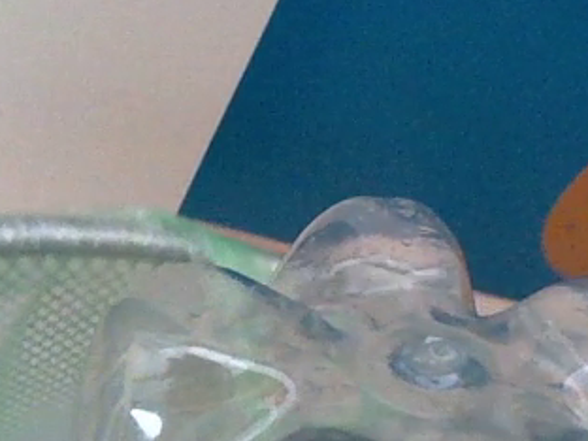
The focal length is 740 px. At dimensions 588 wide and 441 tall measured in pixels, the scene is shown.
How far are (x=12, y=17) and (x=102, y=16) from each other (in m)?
0.029

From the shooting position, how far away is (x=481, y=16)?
0.794 feet

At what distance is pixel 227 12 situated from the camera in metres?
0.248

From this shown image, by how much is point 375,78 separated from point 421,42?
0.074ft

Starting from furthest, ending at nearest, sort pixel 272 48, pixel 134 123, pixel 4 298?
pixel 134 123
pixel 272 48
pixel 4 298

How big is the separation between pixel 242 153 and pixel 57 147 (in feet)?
0.239

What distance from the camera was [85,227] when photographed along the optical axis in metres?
0.146

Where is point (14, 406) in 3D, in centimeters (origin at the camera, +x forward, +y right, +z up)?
(16.8, -6.1, -4.1)

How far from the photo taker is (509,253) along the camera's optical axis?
356 mm

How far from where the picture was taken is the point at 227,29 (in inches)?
9.99

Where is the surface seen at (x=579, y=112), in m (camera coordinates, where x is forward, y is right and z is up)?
(0.275, 0.109, 0.042)

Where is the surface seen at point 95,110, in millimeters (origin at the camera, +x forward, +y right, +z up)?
(289, -73, 41)

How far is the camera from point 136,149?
30.6cm

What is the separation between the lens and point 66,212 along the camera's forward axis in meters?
0.344

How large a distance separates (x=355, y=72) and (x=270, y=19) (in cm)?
3.6

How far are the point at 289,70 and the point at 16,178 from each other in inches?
5.20

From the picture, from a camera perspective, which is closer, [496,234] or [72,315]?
[72,315]

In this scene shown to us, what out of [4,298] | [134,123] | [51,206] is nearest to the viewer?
[4,298]

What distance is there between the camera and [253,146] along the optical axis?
0.988 feet

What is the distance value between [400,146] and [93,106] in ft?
0.385

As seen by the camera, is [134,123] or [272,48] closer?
[272,48]

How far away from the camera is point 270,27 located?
0.826ft
